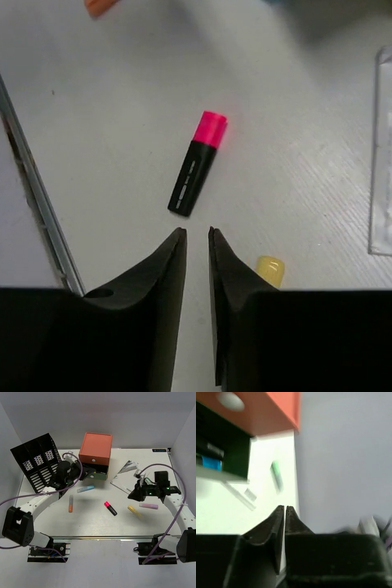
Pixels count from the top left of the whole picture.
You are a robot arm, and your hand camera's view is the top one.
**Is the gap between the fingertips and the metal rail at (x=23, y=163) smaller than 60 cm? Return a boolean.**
True

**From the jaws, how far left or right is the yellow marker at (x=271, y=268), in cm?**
Around 5.8 cm to the right.

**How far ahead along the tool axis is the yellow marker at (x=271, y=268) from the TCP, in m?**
Roughly 0.047 m.

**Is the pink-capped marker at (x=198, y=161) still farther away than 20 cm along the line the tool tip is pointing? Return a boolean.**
False

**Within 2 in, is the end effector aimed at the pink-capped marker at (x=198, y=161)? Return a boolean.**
False

